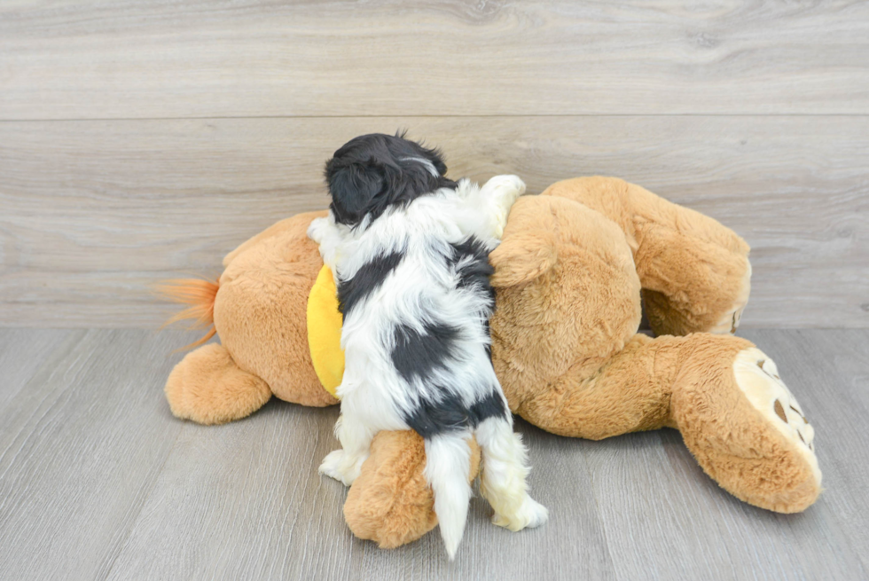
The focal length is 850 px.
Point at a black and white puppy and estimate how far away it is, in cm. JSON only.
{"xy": [421, 322], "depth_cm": 58.0}
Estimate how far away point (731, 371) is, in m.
0.64
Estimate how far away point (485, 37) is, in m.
0.74
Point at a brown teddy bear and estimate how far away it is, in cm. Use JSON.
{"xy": [534, 346], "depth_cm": 66.5}
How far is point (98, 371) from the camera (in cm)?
83.3
